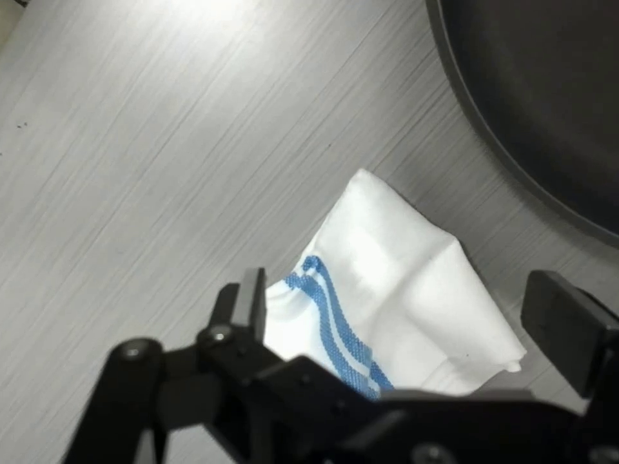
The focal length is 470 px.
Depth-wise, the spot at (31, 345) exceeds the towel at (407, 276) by two inches.
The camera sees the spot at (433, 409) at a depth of four inches.
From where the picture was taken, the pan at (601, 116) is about ten inches away.
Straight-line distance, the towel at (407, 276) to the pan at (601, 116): five inches.
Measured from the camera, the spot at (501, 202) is eleven inches away.
